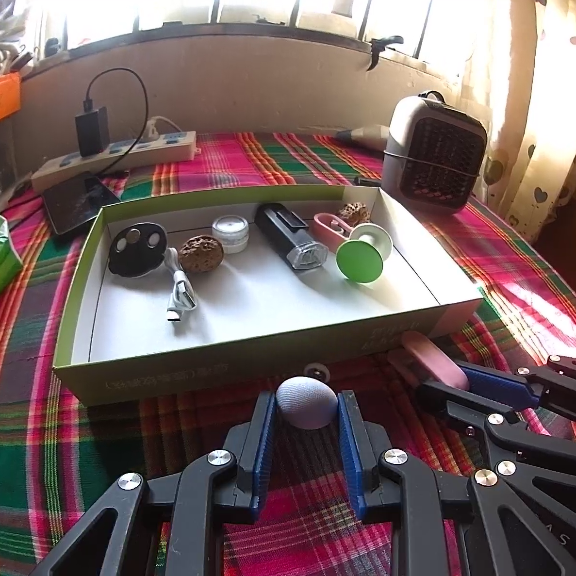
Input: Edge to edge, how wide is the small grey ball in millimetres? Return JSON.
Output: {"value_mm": 24}
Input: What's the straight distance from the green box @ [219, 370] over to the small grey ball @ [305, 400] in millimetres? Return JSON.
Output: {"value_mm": 45}
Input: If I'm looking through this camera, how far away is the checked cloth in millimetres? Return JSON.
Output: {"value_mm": 103}
